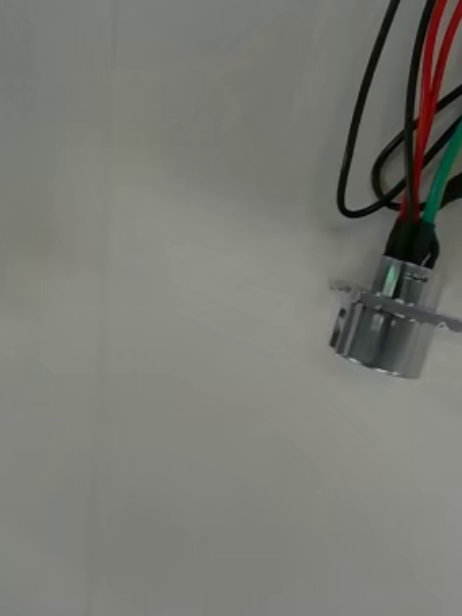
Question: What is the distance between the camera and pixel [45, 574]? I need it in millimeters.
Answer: Around 325 mm.

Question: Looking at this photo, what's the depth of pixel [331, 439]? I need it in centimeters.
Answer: Close to 21.5 cm.

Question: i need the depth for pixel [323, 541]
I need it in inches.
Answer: It's about 9.1 in away.

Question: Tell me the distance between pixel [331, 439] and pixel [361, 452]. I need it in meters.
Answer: Straight line: 0.010 m.

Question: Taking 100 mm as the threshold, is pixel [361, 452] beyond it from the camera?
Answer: yes

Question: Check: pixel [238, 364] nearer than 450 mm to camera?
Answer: yes

